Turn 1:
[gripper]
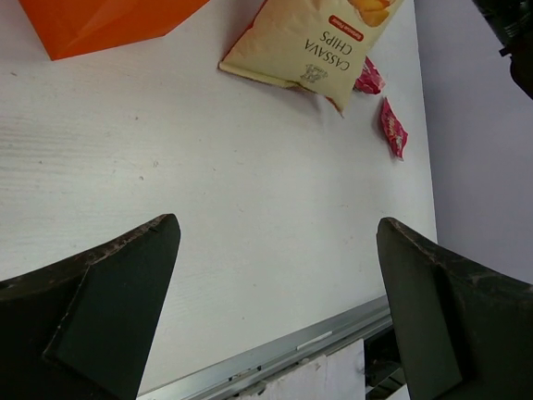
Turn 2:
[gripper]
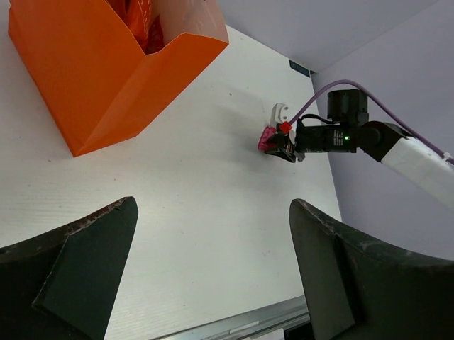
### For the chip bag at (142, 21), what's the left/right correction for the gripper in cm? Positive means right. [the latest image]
-7.8

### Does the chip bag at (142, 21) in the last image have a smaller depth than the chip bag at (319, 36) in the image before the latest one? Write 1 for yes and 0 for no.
1

